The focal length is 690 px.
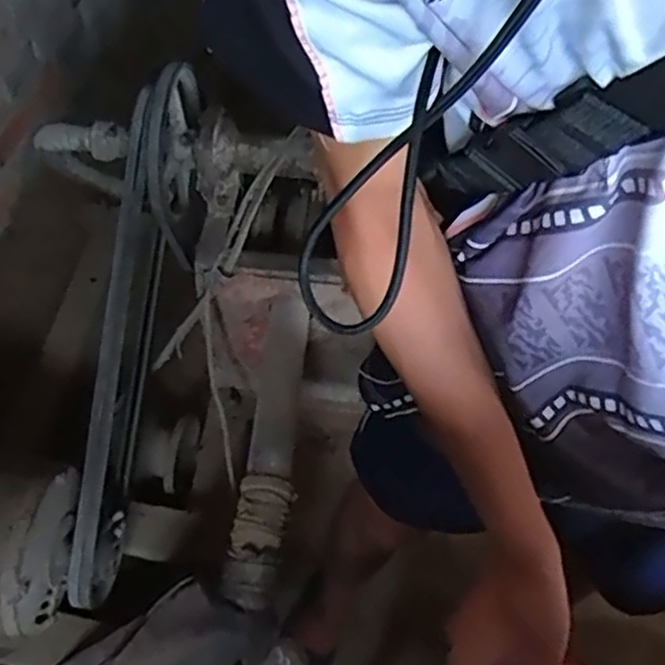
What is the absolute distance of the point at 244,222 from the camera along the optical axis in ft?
3.624

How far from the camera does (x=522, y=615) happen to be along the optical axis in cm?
46.5

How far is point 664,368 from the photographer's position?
366 millimetres

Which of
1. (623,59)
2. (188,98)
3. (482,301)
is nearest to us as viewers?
(623,59)

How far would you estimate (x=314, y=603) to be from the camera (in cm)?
123.8

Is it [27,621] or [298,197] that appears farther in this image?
[298,197]

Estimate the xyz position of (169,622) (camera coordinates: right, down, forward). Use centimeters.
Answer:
(-23.7, 41.5, 100.1)

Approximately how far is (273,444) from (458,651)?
581 mm

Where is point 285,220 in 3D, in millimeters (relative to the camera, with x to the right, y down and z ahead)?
(-91, -214, 1283)

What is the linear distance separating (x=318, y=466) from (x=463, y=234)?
1.101 m

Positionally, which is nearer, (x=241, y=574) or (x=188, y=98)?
(x=241, y=574)

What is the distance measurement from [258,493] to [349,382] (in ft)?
1.397

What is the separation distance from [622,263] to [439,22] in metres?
0.189

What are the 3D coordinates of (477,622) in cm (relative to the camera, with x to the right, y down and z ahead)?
(9.2, 18.7, 47.1)

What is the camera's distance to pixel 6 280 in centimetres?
173.2

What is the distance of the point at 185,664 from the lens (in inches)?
40.43

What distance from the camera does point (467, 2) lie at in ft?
0.827

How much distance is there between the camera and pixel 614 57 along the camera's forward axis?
0.264 m

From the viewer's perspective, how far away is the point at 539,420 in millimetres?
467

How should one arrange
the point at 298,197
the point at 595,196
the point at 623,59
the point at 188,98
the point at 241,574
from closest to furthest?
1. the point at 623,59
2. the point at 595,196
3. the point at 241,574
4. the point at 188,98
5. the point at 298,197

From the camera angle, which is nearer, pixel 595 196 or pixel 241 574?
pixel 595 196

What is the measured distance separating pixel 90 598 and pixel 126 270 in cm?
51.1

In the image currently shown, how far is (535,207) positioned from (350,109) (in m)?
0.132
